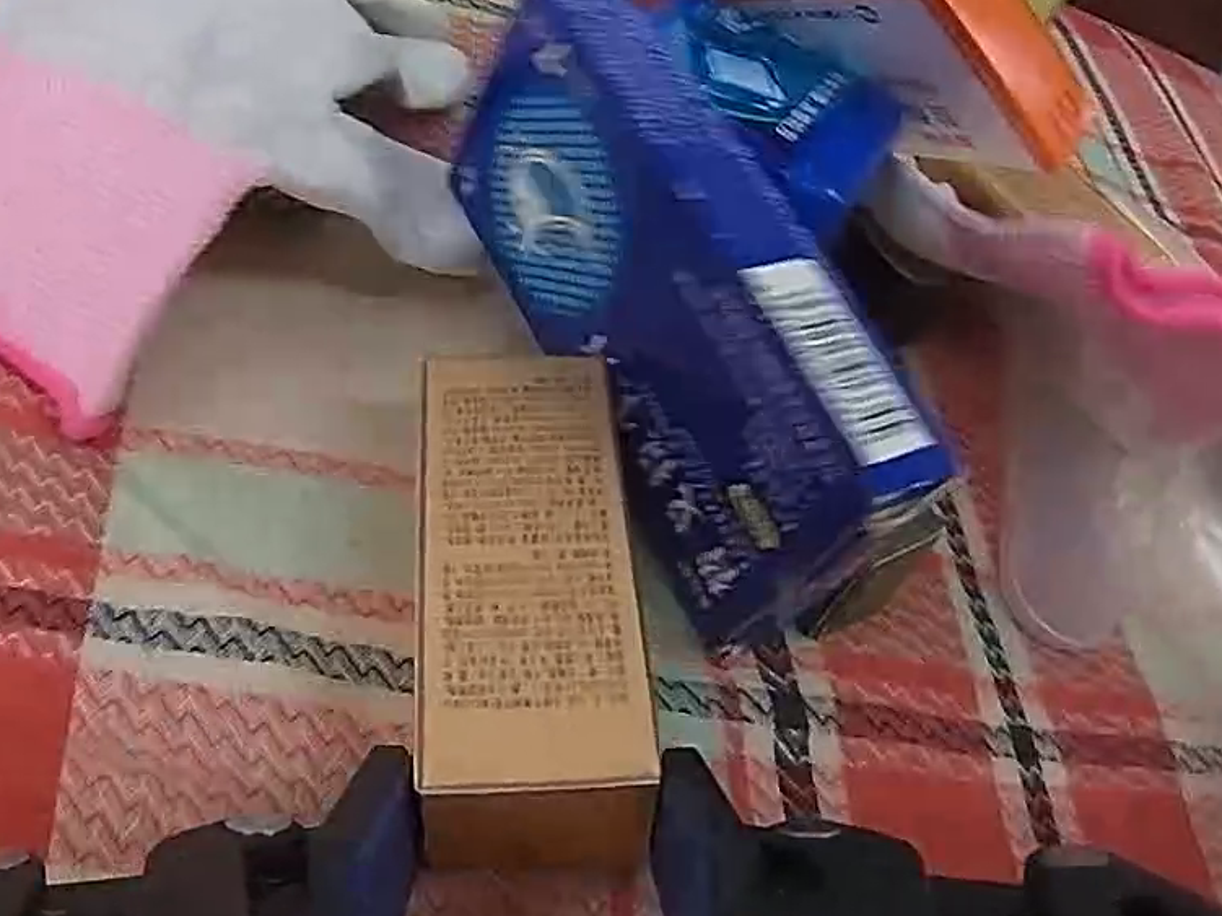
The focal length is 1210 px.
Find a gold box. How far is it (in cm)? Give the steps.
Location: (532, 578)
Endpoints: (417, 614), (640, 614)
Size in pixels = 640 - 417 = 223 px
Physical size ≈ 2.8 cm
Depth = focal length · physical size / size in pixels = 1210 · 2.8 / 223 = 15.2 cm
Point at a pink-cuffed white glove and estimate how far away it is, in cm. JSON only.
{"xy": [132, 145], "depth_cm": 19.8}
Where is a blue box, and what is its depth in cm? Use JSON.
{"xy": [687, 326], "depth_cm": 17.8}
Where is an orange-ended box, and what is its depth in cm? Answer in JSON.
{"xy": [899, 8], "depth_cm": 21.0}
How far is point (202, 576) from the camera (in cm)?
18.3
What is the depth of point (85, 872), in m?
0.145
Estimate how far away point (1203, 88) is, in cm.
48.0
